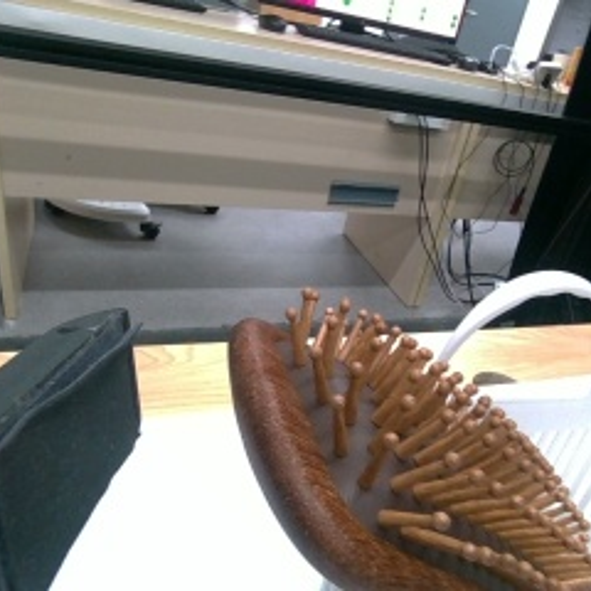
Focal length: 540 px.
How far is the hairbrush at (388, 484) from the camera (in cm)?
10.1
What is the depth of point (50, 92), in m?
1.097
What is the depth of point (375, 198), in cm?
152.1
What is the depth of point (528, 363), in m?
0.462
